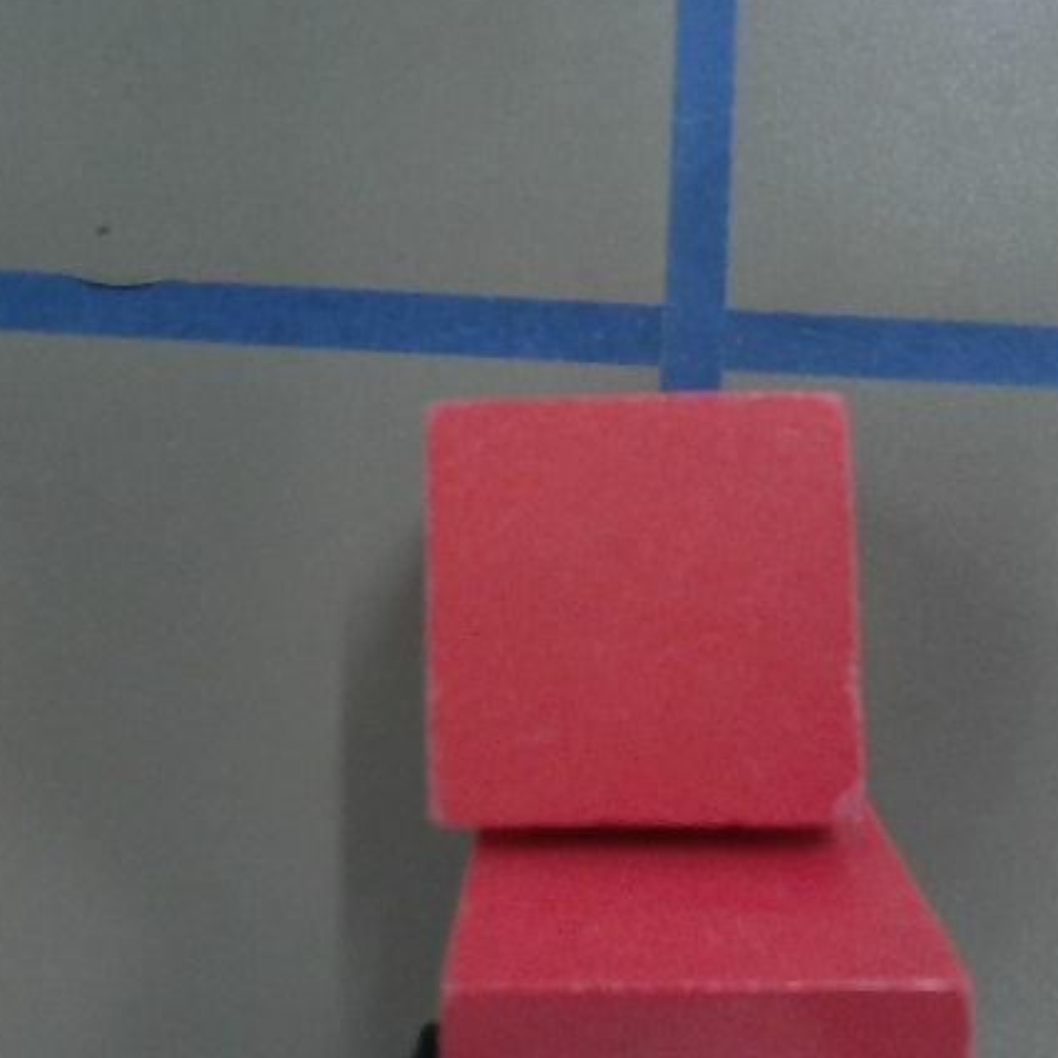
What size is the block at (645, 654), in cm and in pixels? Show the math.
Physical size ~ 5.0 cm
Edge pixels: (645, 396), (645, 825)
Apparent size = 825 - 396 = 429 px
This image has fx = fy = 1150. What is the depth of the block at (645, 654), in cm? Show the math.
Distance = focal length * physical size / apparent size = 1150 * 5.0 / 429 = 13.4 cm
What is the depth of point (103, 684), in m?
0.186
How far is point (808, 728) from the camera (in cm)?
13.1
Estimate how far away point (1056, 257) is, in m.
0.184
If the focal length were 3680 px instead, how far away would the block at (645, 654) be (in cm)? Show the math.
Distance = focal length * physical size / apparent size = 3680 * 5.0 / 429 = 42.9 cm
